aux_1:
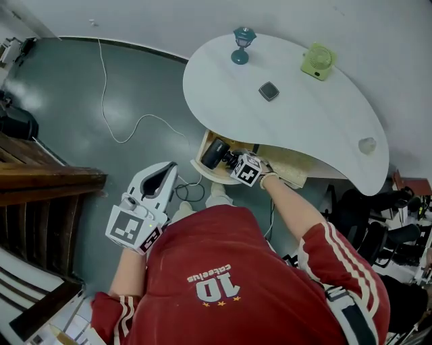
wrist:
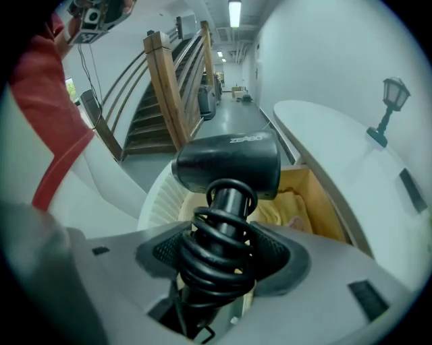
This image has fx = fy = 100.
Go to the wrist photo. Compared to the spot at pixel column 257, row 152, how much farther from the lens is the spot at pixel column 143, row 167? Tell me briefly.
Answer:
Approximately 45.8 in.
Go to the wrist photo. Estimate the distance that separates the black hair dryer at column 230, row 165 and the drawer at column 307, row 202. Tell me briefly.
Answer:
It's about 11.2 in.
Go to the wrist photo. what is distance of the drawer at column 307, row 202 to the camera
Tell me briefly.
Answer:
Somewhere near 8.9 in.
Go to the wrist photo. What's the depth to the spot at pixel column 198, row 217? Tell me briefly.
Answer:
About 3.7 in.
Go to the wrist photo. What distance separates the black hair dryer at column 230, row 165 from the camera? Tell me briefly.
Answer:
Close to 4.1 in.
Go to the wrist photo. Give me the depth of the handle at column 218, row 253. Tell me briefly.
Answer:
Roughly 2.9 in.
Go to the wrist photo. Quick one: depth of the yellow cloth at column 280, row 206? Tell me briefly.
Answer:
Estimated at 9.9 in.
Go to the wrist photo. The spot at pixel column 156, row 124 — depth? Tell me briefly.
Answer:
55.8 in, roughly.
